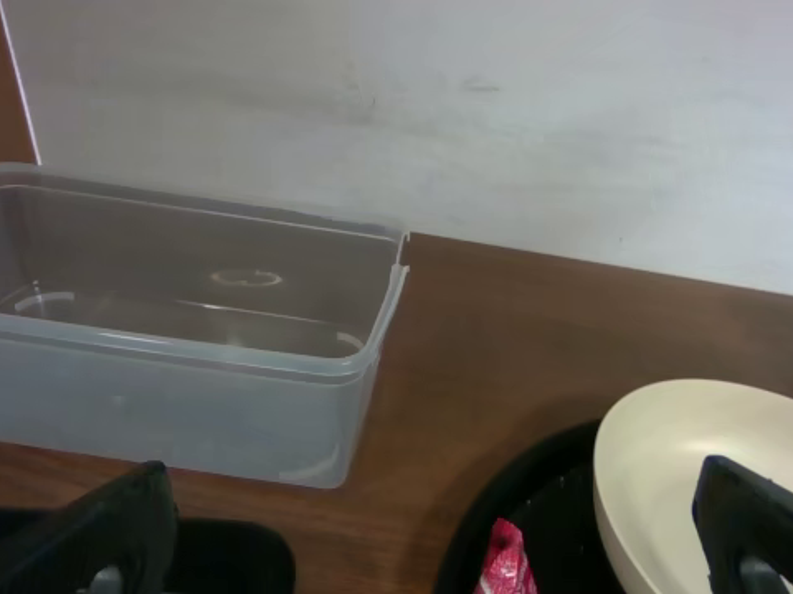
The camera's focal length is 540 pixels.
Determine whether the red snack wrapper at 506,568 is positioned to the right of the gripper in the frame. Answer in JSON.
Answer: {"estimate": true}
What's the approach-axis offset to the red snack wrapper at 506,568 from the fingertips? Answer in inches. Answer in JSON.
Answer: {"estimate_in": 3.6}
